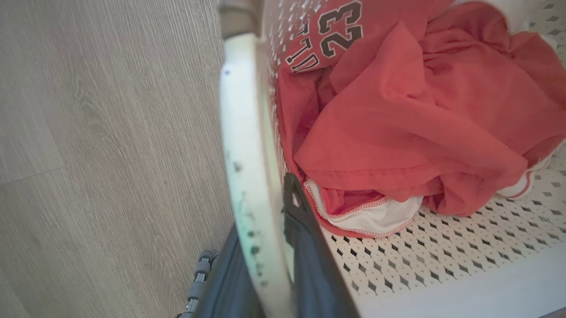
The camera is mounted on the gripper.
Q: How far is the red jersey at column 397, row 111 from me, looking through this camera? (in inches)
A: 4.9 in
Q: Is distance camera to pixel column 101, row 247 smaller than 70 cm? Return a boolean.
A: true
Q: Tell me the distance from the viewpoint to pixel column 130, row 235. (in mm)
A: 377 mm
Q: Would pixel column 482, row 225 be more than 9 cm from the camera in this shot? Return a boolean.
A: true
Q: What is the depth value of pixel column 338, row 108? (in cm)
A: 13.7 cm
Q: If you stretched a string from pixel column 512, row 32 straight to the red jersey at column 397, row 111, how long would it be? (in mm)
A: 123 mm
